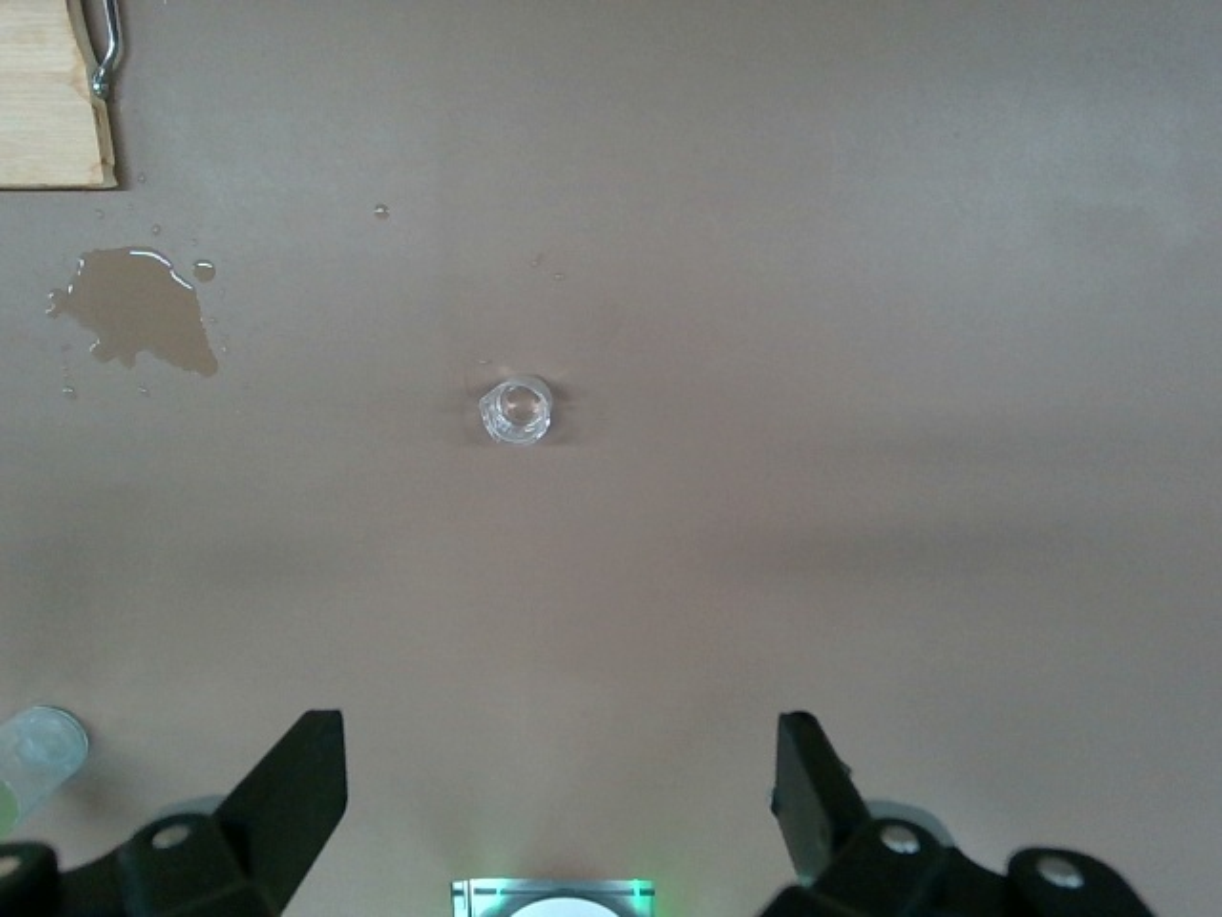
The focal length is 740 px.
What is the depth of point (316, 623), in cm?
64.4
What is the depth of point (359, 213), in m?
0.557
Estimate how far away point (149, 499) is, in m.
0.614
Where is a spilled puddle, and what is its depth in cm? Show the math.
Position in the image: (125, 295)
Edge pixels: (50, 296), (199, 315)
Apparent span = √((199 − 50)² + (315 − 296)²) = 150 px
Real span ≈ 11.6 cm
Distance = focal length × real span / apparent span = 740 × 11.6 / 150 = 57.2 cm
